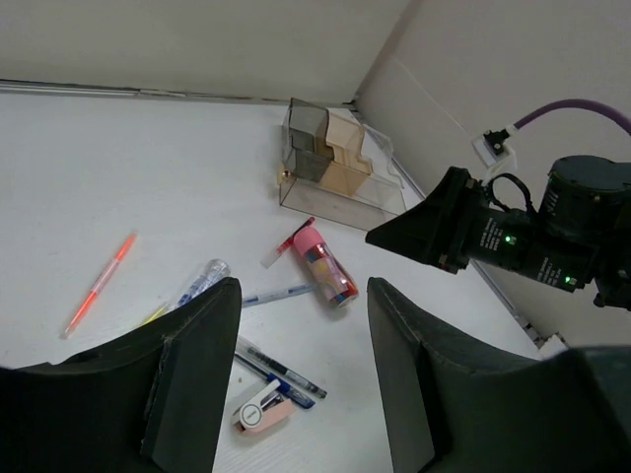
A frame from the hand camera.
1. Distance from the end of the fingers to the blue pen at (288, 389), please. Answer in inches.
14
